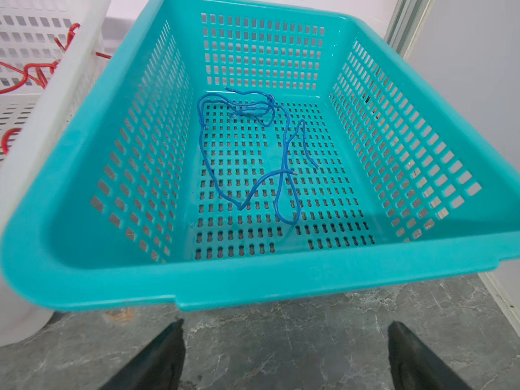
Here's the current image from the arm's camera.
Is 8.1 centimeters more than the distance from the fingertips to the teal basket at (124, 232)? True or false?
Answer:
False.
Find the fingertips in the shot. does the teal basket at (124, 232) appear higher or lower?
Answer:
Higher.
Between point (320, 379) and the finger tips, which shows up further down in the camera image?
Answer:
Point (320, 379).
